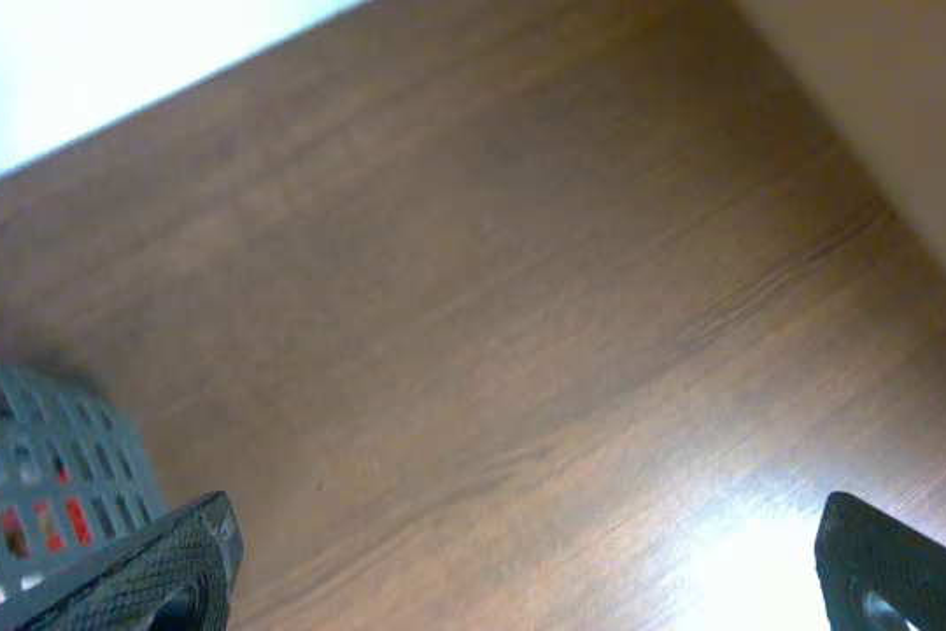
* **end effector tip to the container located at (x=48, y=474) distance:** 31 cm.
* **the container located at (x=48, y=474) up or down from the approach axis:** Down.
